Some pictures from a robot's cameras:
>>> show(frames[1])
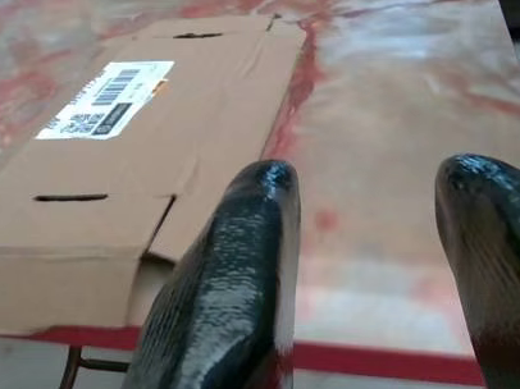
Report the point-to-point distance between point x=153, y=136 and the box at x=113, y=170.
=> 34 millimetres
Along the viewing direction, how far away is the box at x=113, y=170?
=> 268 millimetres
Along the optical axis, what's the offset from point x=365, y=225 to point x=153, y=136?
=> 76 millimetres
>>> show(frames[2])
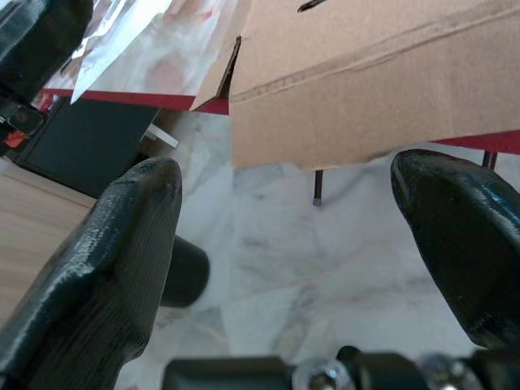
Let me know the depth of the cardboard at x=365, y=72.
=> 111 millimetres
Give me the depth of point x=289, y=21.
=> 160 millimetres
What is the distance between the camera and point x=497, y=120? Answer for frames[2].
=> 82 millimetres
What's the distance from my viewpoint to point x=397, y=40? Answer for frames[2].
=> 106 millimetres
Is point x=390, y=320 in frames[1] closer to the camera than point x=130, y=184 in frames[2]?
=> No
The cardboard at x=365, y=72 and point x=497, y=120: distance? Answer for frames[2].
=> 44 millimetres
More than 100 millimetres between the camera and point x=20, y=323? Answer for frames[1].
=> Yes
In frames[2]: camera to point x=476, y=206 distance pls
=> 64 millimetres
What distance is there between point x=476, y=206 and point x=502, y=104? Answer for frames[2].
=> 36 millimetres
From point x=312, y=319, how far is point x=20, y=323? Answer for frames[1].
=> 109 millimetres
